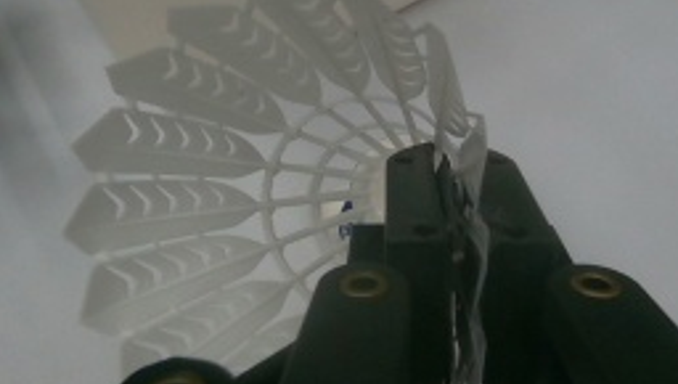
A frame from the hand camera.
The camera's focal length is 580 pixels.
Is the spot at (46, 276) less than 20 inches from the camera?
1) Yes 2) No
1)
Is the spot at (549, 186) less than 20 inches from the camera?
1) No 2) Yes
2)
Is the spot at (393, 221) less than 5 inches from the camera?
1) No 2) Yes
2)
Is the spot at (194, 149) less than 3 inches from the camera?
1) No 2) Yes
1)
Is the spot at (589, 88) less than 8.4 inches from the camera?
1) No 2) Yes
1)
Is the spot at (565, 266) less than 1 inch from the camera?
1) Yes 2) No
2)
